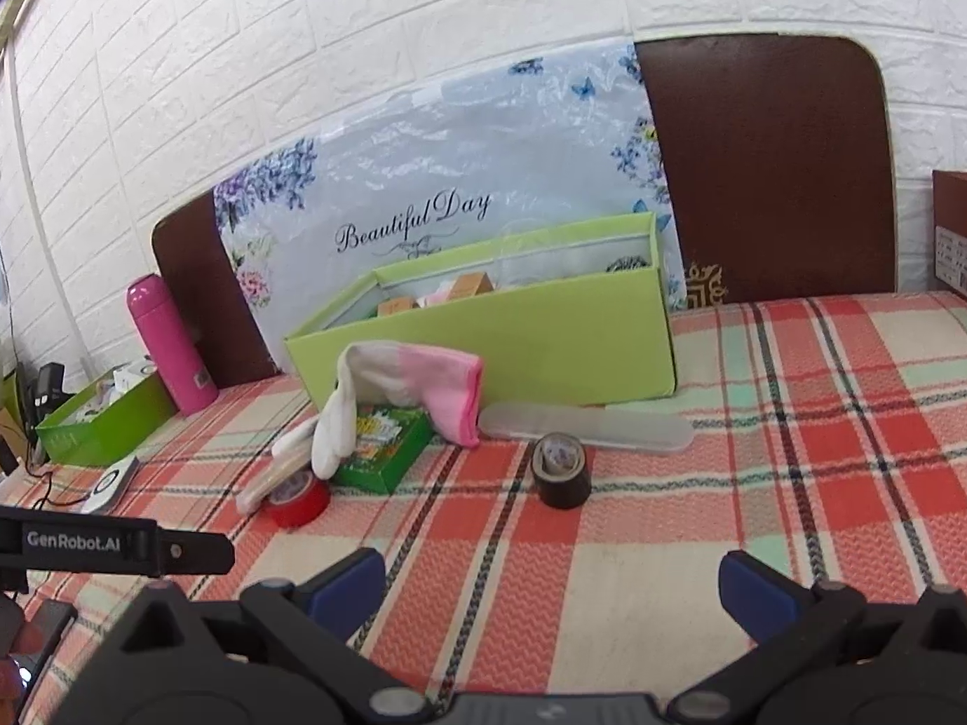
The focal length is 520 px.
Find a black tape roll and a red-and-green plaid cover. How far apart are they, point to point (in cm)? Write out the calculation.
Black tape roll: pixel (562, 475), depth: about 26.7 cm
Red-and-green plaid cover: pixel (881, 444), depth: about 24.6 cm
Difference across the image: about 17.8 cm
Depth difference = 26.7 - 24.6 = 2.1 cm
Straight-line distance = sqrt(difference across the image^2 + depth difference^2) = sqrt(17.8^2 + 2.1^2) = 17.9 cm
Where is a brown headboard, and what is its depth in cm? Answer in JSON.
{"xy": [772, 127], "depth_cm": 35.4}
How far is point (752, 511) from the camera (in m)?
0.237
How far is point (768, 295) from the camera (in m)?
0.434
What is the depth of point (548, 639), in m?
0.204
